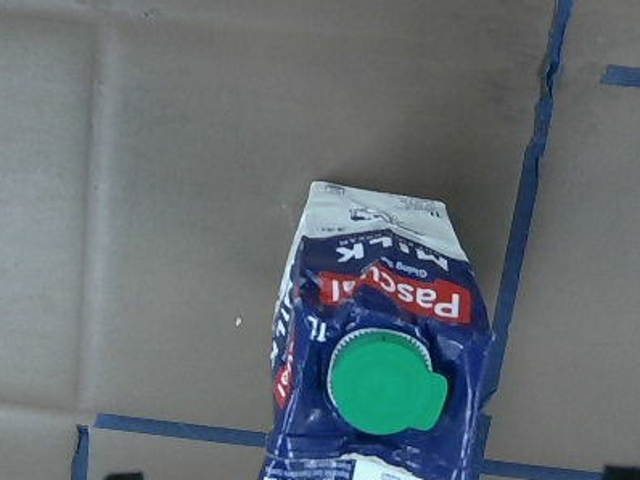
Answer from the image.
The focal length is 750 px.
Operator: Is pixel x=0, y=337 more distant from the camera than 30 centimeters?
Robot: yes
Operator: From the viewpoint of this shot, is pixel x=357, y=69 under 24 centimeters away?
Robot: no
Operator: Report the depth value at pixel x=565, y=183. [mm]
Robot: 406 millimeters
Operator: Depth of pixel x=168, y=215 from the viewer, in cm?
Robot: 41.8 centimeters
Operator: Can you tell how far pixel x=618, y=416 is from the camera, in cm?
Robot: 44.2 centimeters
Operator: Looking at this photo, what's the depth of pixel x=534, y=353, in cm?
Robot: 43.3 centimeters
